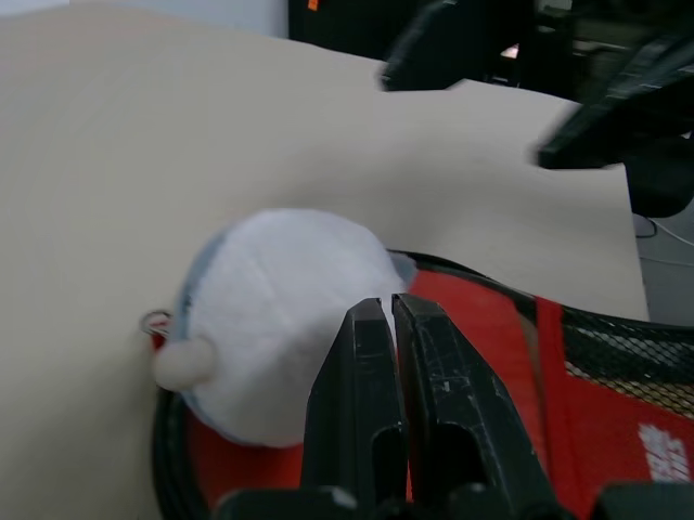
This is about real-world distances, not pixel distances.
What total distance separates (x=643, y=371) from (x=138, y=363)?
8.57 inches

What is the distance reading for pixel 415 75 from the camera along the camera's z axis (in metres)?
0.147

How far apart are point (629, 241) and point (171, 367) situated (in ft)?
1.024

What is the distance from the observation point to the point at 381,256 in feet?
0.461

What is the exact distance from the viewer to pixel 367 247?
139 mm

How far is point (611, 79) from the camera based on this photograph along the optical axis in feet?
0.365

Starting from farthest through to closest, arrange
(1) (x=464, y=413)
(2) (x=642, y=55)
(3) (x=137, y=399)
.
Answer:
1. (3) (x=137, y=399)
2. (2) (x=642, y=55)
3. (1) (x=464, y=413)

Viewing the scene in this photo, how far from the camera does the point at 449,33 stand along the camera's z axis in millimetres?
144

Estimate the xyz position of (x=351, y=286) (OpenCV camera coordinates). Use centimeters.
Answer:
(0.1, 0.6, 12.4)

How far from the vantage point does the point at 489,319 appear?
198 millimetres

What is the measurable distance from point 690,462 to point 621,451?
23 mm

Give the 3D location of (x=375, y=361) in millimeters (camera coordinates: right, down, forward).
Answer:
(5, 16, 69)

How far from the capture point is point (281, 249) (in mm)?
127

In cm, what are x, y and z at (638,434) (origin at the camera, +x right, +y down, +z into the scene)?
(10.7, 6.2, 15.5)

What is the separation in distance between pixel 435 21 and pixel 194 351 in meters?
0.128

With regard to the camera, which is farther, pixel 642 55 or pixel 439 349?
pixel 642 55

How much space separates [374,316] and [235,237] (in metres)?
0.061

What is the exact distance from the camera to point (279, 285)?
11.9 cm

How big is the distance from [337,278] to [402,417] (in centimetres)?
6.7

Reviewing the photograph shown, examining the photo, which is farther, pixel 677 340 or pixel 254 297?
pixel 677 340

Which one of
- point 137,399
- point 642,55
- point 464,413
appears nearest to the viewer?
point 464,413

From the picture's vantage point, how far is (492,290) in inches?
8.27

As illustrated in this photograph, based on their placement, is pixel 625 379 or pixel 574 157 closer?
pixel 574 157
